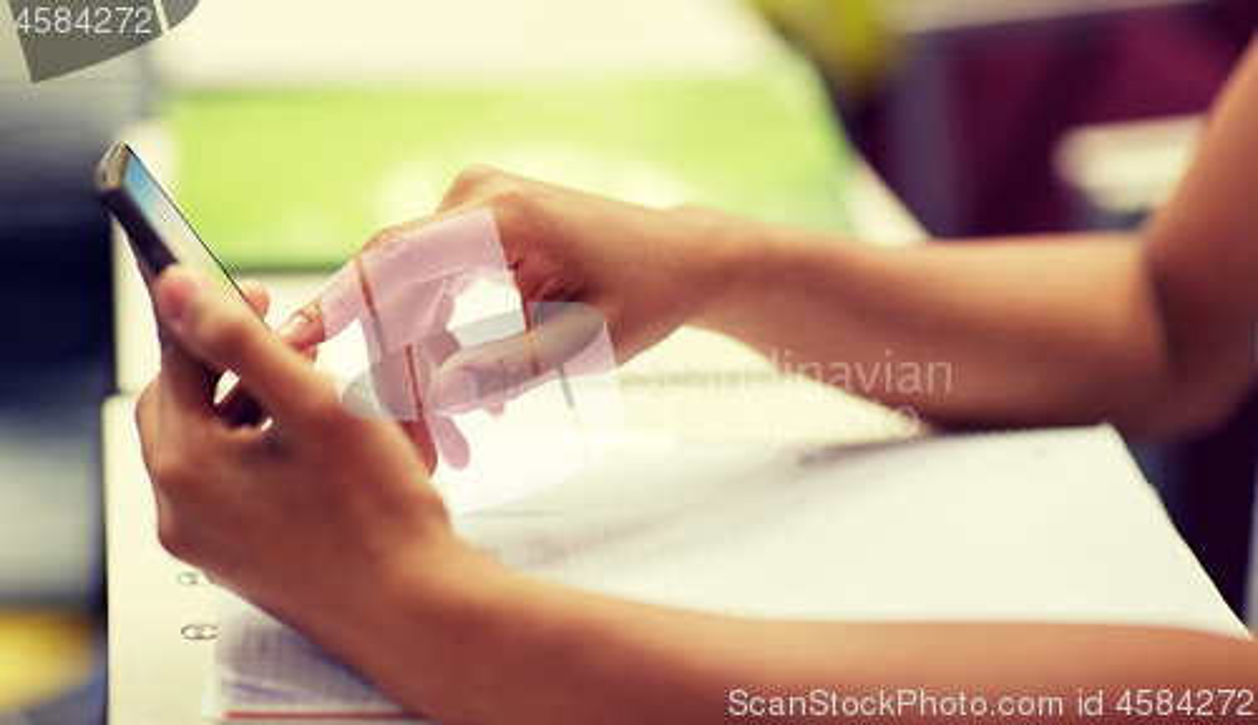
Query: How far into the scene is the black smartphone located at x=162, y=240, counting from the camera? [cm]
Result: Roughly 58.8 cm.
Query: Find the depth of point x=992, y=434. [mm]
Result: Roughly 829 mm from the viewpoint.
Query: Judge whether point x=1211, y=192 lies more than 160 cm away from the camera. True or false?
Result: false
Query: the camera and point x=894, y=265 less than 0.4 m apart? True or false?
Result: false
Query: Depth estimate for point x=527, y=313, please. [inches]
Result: 26.6 in or so.
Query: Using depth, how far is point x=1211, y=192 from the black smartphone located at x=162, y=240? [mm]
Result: I'd say 579 mm.
